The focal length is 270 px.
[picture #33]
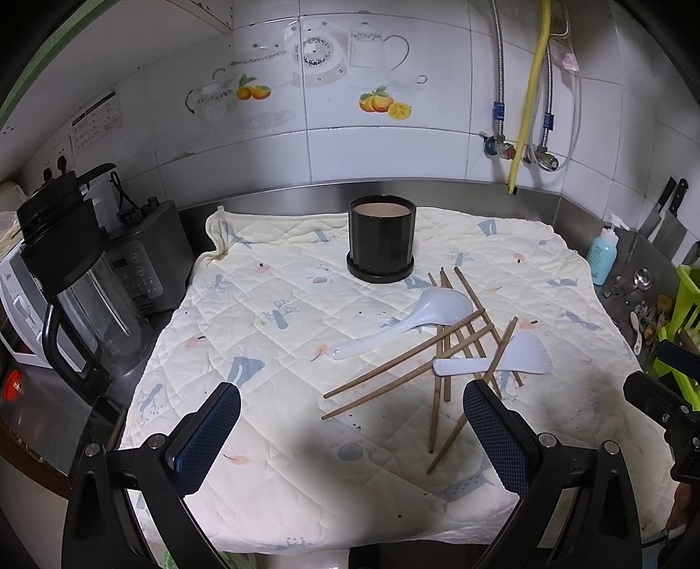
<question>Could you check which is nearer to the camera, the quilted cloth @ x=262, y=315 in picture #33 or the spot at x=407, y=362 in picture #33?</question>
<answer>The spot at x=407, y=362 in picture #33.</answer>
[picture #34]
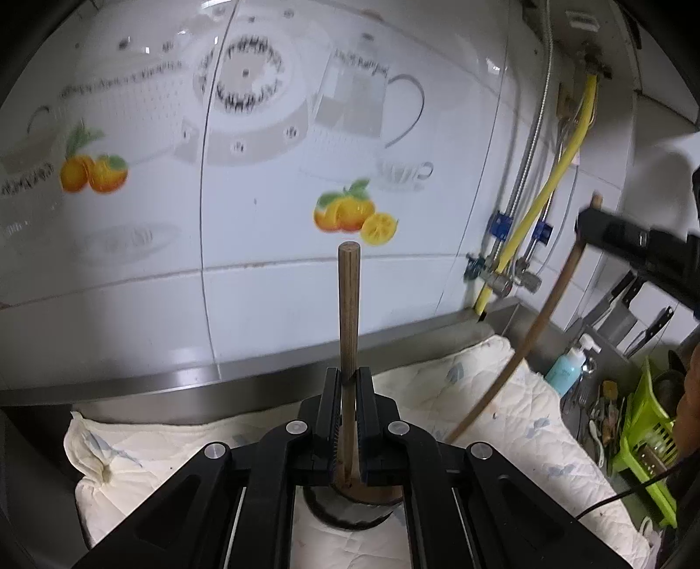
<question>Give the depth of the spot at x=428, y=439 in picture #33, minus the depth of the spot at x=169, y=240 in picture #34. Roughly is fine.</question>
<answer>0.06 m.</answer>
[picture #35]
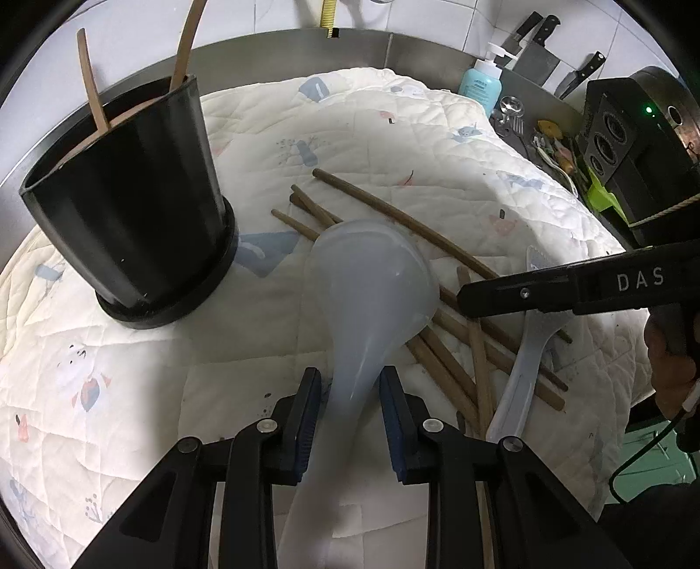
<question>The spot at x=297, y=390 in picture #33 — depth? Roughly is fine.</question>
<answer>Approx. 0.28 m.</answer>
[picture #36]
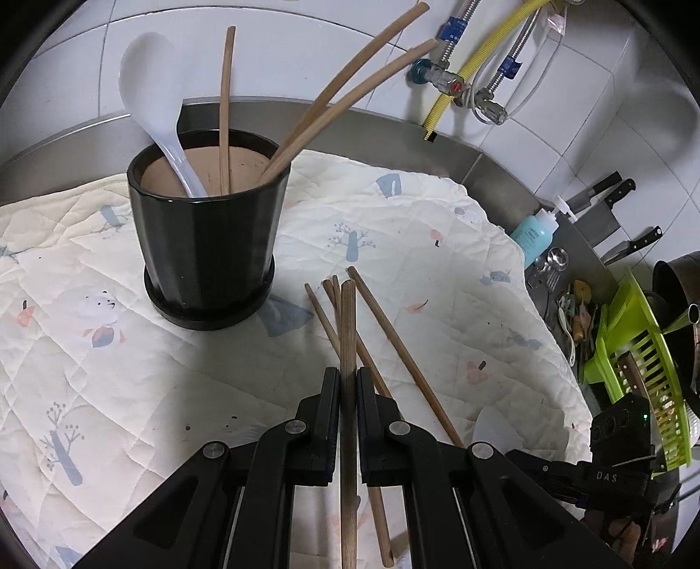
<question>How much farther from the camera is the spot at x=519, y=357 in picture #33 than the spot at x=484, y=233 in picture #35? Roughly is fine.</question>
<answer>0.09 m.</answer>
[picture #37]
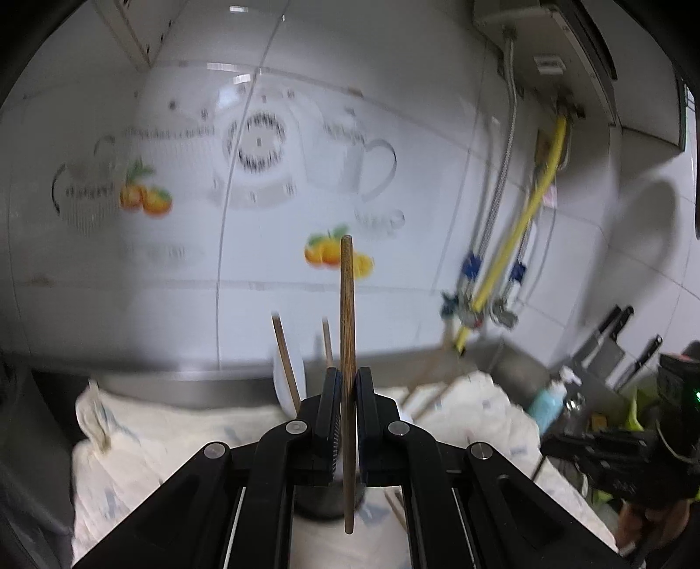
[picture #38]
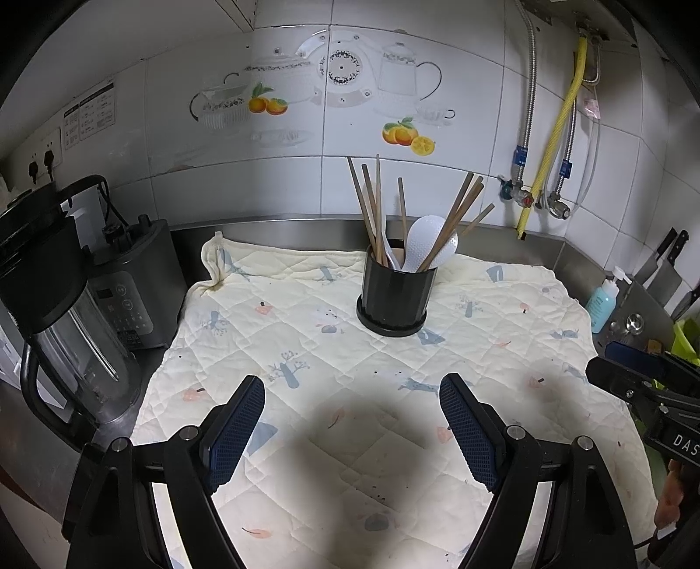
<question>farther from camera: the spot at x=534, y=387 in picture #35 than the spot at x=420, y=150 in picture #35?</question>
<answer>No.</answer>
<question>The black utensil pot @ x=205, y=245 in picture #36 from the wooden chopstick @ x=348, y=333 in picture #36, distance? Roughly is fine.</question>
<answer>Approx. 0.09 m.</answer>
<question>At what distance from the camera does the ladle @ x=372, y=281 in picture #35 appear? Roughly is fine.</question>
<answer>Approx. 0.13 m.</answer>
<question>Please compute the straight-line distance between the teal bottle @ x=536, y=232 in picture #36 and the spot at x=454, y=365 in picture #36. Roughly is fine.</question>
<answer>Approx. 0.33 m.</answer>
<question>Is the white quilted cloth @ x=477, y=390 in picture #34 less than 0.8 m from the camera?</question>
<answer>Yes.</answer>
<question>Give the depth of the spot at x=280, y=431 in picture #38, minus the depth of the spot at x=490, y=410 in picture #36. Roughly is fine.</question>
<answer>0.05 m.</answer>
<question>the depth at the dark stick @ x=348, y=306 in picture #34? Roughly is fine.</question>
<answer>Approx. 0.10 m.</answer>
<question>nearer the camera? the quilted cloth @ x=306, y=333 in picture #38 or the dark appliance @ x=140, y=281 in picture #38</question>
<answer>The dark appliance.</answer>
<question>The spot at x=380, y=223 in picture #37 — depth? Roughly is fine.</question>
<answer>Approx. 0.34 m.</answer>
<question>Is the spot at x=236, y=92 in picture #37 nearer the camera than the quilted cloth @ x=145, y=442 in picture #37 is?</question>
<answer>Yes.</answer>
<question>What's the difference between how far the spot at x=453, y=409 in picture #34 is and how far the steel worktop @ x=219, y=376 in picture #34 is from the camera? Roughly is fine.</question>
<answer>Approx. 0.15 m.</answer>
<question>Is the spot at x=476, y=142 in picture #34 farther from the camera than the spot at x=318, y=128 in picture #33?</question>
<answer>No.</answer>
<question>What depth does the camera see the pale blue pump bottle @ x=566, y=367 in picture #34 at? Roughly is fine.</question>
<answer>Approx. 0.43 m.</answer>
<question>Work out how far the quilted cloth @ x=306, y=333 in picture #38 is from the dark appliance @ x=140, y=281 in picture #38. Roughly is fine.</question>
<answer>Approx. 0.25 m.</answer>
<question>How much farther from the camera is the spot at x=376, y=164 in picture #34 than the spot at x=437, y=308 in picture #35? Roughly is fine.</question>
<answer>0.08 m.</answer>
